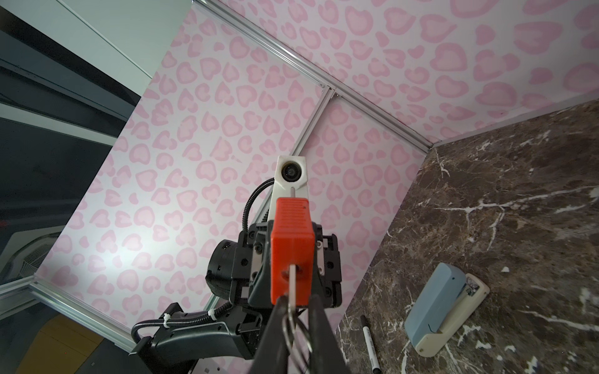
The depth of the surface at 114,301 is 0.697 m.
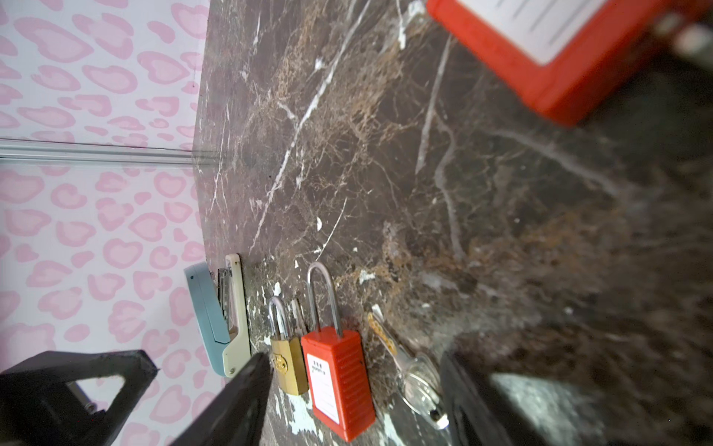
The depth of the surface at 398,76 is 0.103 m.
